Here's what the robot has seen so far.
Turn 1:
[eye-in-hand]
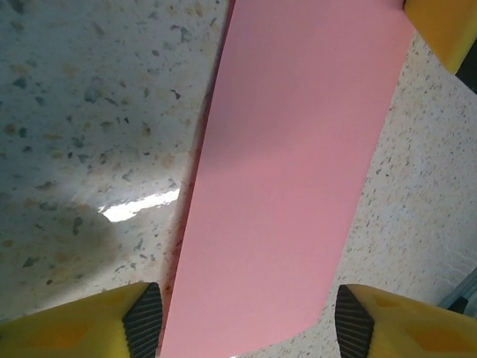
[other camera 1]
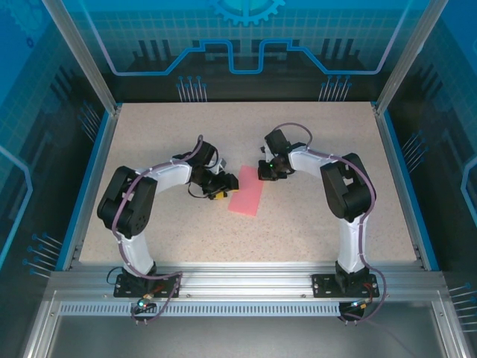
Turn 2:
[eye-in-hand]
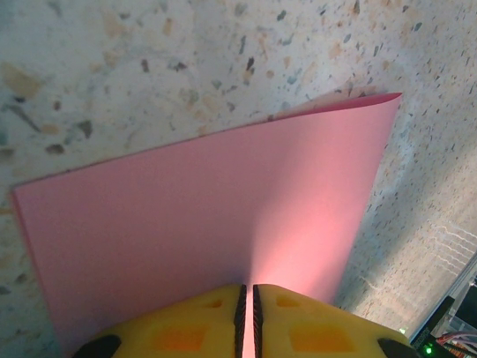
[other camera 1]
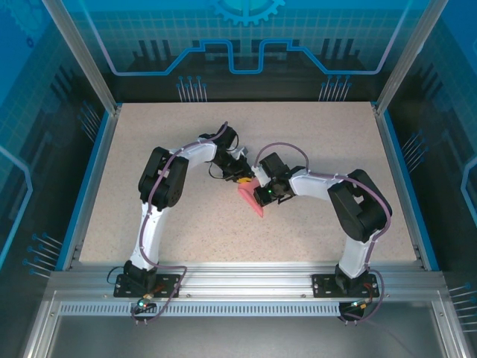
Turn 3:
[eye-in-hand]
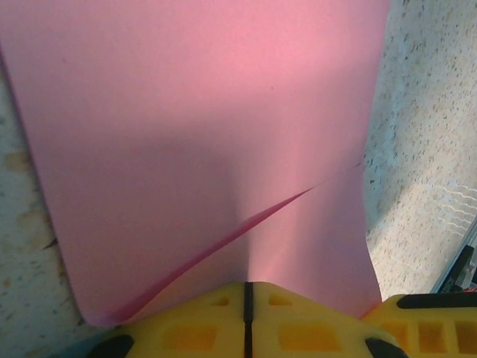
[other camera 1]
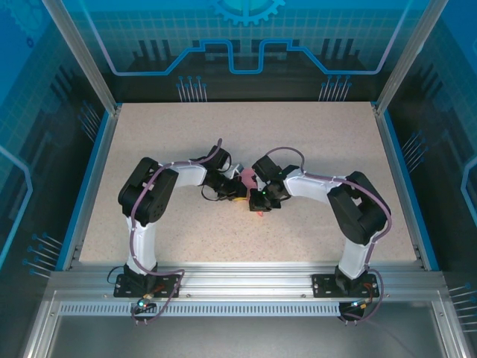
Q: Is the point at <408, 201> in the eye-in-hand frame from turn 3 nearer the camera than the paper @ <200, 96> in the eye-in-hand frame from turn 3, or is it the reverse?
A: The paper @ <200, 96> in the eye-in-hand frame from turn 3 is closest.
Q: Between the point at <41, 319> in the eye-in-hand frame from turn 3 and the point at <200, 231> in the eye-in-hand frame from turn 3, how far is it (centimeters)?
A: Straight line: 3.3 cm.
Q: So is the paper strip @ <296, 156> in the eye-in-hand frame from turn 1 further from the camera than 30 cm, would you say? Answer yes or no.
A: no
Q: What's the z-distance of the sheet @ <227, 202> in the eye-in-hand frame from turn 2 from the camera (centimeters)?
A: About 7.3 cm.
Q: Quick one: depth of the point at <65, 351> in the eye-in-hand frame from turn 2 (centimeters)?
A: It's about 6.2 cm away.
